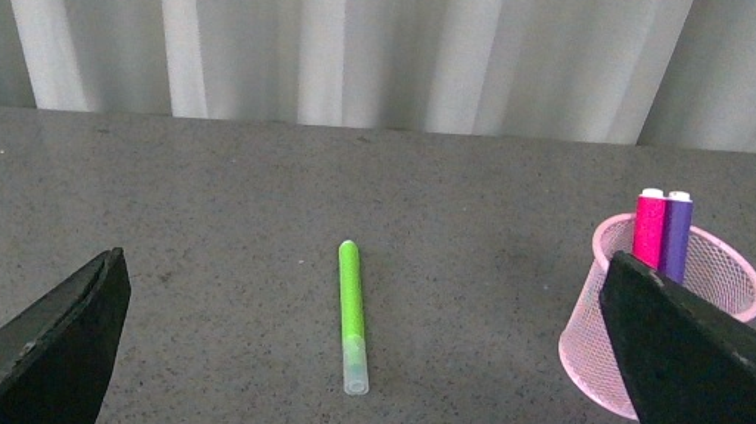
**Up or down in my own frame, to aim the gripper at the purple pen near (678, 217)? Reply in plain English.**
To aim directly at the purple pen near (678, 217), the end effector must shift, in its own frame, down.

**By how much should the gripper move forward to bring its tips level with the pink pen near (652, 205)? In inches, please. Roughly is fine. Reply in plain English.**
Measured along the approach axis, the fingertips are short of the pink pen near (652, 205) by 7in.

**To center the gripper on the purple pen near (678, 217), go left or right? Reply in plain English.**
To bring the tool in line with the purple pen near (678, 217), nudge it right.

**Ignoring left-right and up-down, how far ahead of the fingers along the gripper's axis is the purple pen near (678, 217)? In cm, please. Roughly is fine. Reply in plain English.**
Measured along the approach axis, the fingertips are short of the purple pen near (678, 217) by 16cm.

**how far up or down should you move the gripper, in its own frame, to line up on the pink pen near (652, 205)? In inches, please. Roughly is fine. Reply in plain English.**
The TCP, moving up or down in the gripper's own frame to center on the pink pen near (652, 205), needs to go 4in down.

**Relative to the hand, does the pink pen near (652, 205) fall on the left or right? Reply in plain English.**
Relative to the gripper, the pink pen near (652, 205) is on the right.

